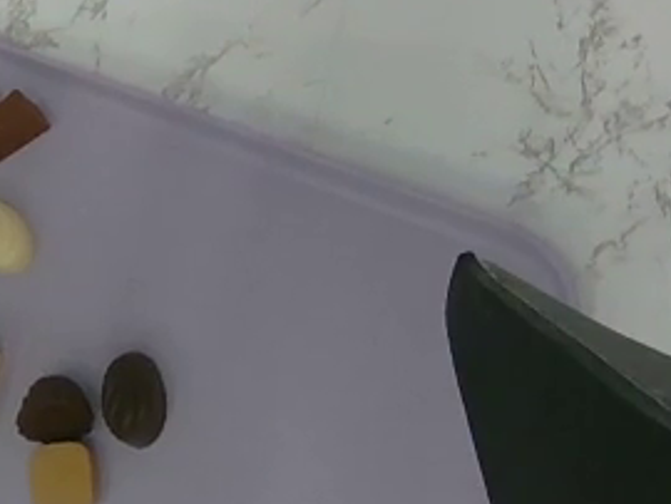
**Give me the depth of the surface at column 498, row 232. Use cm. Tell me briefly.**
Its depth is about 37.7 centimeters.

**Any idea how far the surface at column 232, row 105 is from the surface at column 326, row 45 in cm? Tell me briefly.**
~4.7 centimeters

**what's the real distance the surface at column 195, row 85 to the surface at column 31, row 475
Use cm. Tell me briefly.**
Straight line: 17.3 centimeters.

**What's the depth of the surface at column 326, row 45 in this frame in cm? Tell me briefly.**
It's roughly 40.6 centimeters from the lens.

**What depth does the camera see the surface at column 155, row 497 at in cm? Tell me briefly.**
That's 37.5 centimeters.

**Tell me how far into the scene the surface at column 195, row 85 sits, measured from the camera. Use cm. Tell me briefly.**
I'd say 41.1 centimeters.

